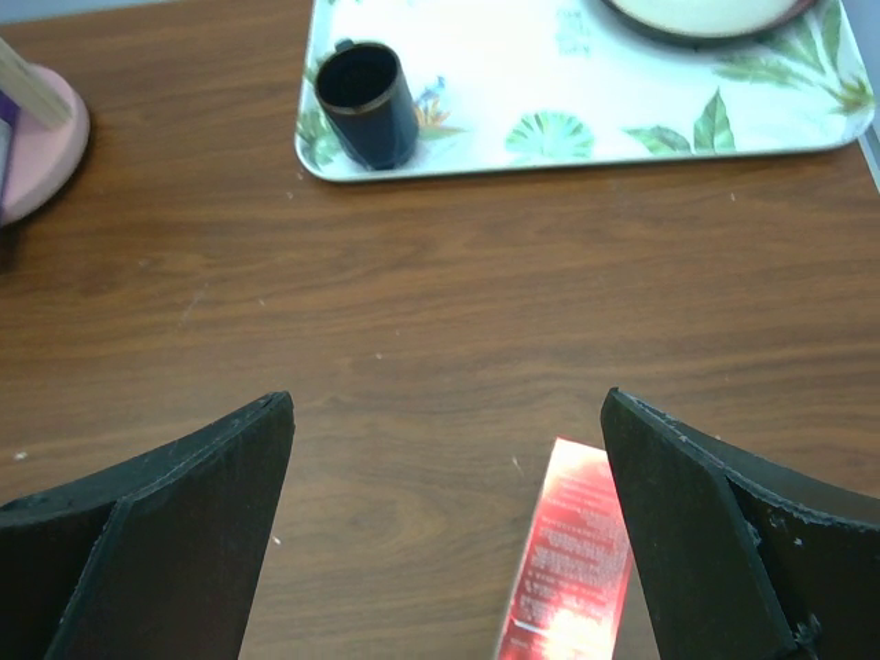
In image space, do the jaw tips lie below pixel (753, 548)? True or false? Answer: false
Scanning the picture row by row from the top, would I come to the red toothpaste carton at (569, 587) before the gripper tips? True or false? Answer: false
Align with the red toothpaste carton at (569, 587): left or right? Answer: right
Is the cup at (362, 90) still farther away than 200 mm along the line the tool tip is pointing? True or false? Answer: true
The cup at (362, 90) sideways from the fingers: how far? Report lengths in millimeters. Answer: left 66 mm
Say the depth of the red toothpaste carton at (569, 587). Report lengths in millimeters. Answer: 286 mm
